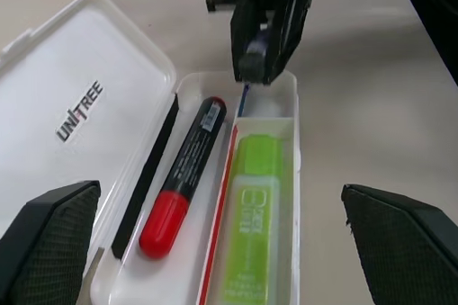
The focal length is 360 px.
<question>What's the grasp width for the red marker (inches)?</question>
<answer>0.7</answer>
